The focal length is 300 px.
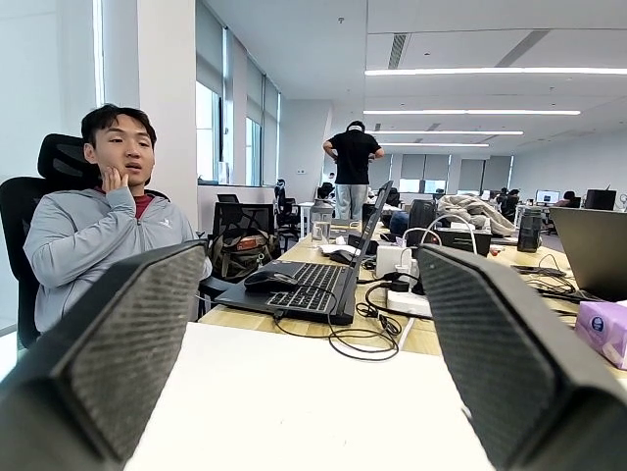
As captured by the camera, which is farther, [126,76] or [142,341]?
[126,76]

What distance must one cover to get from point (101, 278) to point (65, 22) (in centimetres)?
180.0

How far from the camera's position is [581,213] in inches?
27.04

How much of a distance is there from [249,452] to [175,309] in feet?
0.775

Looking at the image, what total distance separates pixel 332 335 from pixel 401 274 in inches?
10.02

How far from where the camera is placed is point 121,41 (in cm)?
123.3

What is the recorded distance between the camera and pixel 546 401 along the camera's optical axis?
48 mm

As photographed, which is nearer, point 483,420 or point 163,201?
point 483,420

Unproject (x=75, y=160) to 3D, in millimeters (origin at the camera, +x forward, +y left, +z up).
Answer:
(914, 724, 253)

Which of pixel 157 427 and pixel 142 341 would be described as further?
pixel 157 427

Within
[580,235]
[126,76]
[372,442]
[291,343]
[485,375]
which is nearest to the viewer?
[485,375]

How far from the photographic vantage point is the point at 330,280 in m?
0.715

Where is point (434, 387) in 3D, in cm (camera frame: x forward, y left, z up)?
(35.0, -14.5, -16.9)

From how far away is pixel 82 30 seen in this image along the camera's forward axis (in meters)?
1.227

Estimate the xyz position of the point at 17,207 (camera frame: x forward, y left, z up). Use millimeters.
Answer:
(805, 806, 96)

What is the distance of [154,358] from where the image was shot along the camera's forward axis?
0.070 metres

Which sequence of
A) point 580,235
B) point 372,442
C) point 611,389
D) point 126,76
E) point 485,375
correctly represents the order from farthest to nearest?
point 126,76, point 580,235, point 372,442, point 485,375, point 611,389

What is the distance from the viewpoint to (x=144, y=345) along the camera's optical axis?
0.066 m

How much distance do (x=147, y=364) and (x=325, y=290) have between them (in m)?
0.572

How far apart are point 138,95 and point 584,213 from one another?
1.588m

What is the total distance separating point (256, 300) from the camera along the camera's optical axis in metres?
0.566

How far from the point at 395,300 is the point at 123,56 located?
1.467 metres

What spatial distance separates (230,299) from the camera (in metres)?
0.570
